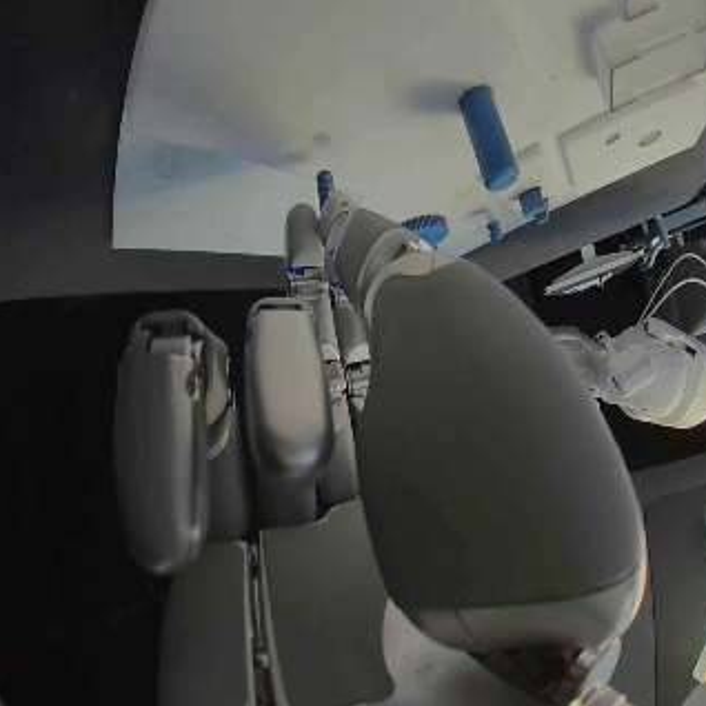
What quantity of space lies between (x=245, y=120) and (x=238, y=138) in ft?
0.035

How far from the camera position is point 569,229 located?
1.315ft

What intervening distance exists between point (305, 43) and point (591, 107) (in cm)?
18.1

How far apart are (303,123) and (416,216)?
149mm

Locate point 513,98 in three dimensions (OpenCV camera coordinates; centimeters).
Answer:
(8.3, -11.1, 12.1)

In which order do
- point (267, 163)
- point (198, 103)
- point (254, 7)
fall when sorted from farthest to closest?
point (267, 163)
point (198, 103)
point (254, 7)

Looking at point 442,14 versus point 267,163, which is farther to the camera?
point 267,163

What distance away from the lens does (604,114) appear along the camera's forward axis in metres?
0.127

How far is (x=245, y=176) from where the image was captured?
0.498 ft

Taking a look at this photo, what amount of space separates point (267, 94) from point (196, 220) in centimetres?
10.4

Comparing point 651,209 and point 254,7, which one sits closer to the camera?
point 254,7

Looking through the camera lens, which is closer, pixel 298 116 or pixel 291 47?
pixel 291 47

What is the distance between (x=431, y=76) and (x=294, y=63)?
0.200 ft

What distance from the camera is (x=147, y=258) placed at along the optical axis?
0.675 ft

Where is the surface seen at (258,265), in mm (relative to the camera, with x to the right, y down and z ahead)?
(-92, -65, 277)

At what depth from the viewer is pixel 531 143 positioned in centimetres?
16.2

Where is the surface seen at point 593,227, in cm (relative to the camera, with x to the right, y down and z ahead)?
(44.8, -18.5, 41.7)

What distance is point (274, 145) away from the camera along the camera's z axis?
0.131 metres

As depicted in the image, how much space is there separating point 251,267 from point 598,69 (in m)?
0.294

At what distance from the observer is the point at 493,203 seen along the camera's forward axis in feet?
0.822

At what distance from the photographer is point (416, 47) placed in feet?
0.299

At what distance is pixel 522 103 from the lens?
0.408 ft

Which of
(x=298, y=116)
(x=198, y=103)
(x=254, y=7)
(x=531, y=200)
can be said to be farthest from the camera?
(x=531, y=200)
